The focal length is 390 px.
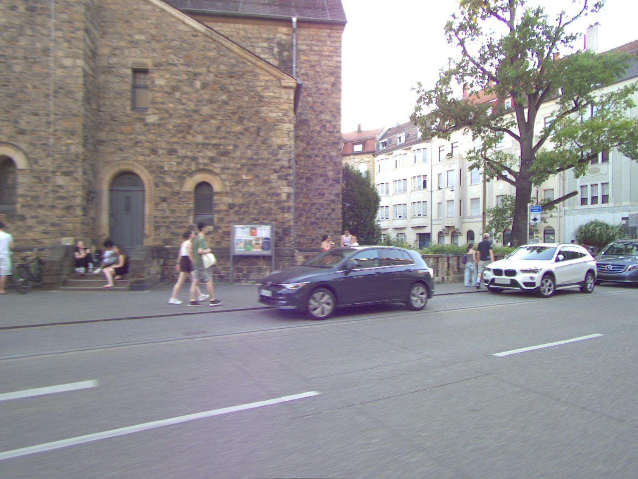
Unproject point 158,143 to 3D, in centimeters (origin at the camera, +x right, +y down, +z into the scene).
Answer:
(-545, -312, 1310)

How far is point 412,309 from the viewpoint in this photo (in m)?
8.87

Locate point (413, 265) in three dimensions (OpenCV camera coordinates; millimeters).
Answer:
(2190, 574, 9197)

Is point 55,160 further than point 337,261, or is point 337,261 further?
point 55,160

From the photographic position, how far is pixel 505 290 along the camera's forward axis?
41.4 feet

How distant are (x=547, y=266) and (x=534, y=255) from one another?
50 cm

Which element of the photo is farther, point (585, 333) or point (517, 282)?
point (517, 282)

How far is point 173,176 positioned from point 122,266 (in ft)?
11.4

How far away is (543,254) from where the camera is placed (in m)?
12.5

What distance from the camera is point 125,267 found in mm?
11001

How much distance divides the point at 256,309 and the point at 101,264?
19.4ft

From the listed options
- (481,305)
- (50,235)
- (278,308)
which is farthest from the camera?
(50,235)

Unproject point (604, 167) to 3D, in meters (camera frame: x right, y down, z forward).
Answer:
(25.72, -6.28, 36.56)

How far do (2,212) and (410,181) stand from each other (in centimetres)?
5045

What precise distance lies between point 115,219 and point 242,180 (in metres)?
4.50

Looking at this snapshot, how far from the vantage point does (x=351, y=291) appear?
8.09m

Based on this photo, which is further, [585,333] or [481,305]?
[481,305]

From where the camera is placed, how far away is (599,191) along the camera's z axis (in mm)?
37002

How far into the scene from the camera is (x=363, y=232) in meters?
22.0

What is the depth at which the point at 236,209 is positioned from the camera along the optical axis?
44.1ft

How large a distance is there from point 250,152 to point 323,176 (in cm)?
438

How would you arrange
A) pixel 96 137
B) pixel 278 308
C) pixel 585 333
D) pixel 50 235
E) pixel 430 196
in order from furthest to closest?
pixel 430 196
pixel 96 137
pixel 50 235
pixel 278 308
pixel 585 333

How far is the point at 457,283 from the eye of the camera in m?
14.1
